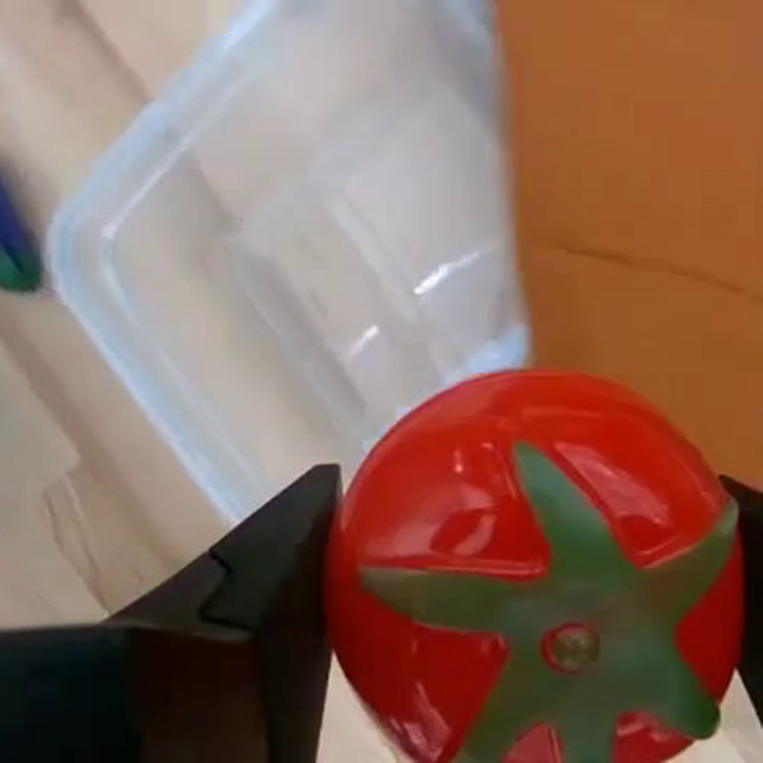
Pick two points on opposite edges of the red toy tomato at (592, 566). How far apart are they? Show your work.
Physical size ≈ 5.0 cm
Edges: (327, 566), (742, 566)
Apparent size = 742 − 327 = 415 px
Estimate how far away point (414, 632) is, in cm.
7.6
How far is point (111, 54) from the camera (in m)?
0.293
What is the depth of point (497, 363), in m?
0.276
